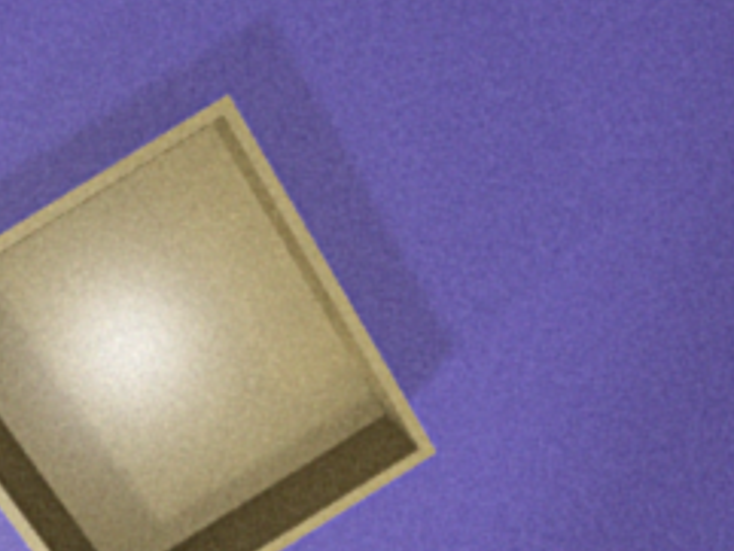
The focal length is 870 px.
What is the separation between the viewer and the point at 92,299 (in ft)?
1.06

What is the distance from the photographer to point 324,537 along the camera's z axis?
36.1 centimetres

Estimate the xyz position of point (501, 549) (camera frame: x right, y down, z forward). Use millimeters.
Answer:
(58, 121, 382)

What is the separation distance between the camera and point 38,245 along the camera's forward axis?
0.32 m

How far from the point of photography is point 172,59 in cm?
32.5

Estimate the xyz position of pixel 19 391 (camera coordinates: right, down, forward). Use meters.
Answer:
(-0.134, 0.045, 0.320)

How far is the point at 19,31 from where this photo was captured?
310mm

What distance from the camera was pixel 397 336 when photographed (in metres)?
0.36

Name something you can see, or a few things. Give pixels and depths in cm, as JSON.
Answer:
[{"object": "bin", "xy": [156, 379], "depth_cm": 33.3}]

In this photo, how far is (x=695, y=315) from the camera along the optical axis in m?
0.39

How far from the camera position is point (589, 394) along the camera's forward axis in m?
0.38
